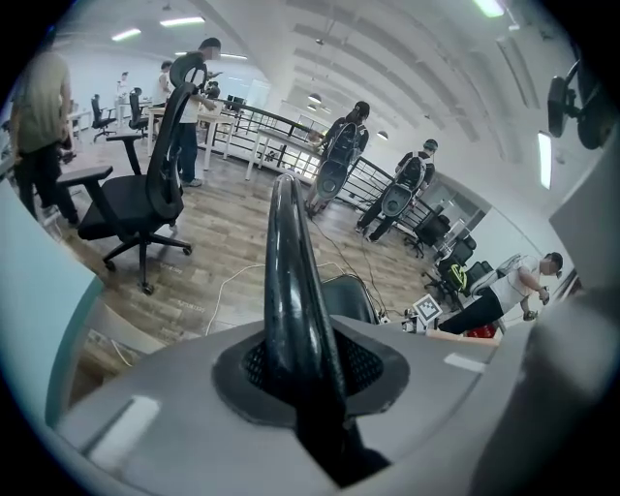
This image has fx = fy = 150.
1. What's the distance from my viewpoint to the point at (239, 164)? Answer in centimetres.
Estimated at 226.5 cm.
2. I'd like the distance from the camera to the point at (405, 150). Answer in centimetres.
442.8 cm from the camera.
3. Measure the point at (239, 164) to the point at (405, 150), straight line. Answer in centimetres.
~579.2 cm
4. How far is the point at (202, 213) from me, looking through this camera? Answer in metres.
That's 1.188 m.
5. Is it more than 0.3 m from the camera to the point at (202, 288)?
yes
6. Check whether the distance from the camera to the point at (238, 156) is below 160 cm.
no
